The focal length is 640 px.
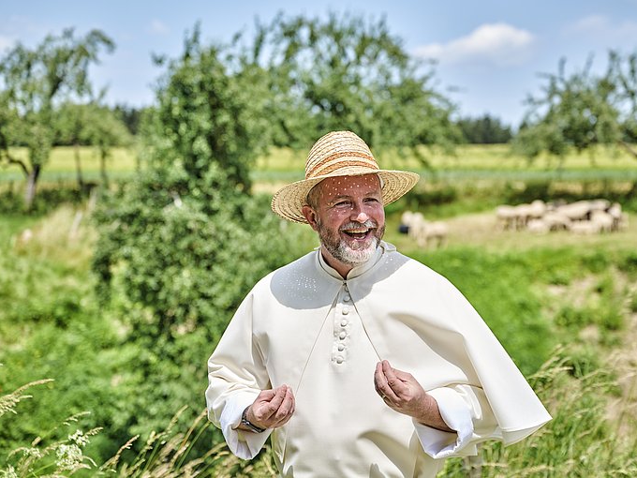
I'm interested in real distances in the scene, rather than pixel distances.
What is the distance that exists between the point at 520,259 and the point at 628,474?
1044 cm

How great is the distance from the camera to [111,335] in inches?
382

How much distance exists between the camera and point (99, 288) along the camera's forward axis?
5.86 metres

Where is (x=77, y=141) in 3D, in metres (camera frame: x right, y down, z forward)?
(-9.19, -3.69, 24.39)

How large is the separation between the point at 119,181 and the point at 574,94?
18.5 meters

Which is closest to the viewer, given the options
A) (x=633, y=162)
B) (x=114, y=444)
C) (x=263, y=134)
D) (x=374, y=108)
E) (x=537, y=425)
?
(x=537, y=425)

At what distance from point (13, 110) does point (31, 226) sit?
4400 millimetres

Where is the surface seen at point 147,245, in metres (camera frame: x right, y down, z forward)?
(-1.41, 0.05, 5.27)

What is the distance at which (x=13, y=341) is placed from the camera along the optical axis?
9617 millimetres

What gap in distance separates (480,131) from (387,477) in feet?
258

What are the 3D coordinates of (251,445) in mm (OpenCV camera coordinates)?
(-219, 675, 2085)

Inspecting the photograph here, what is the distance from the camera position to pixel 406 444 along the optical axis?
2.05 m

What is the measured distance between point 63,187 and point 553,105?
1815 centimetres

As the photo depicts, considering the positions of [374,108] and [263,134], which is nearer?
[263,134]

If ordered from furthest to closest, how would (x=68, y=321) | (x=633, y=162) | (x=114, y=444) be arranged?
1. (x=633, y=162)
2. (x=68, y=321)
3. (x=114, y=444)

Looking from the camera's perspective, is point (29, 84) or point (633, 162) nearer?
point (29, 84)

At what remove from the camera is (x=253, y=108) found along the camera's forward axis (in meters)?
5.85

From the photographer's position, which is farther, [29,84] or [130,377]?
[29,84]

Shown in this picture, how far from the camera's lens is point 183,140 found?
5.51 m

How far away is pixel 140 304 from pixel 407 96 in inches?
672

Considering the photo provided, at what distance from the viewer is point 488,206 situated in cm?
2246

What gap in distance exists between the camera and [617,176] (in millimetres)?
27598

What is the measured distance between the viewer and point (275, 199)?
7.56 feet
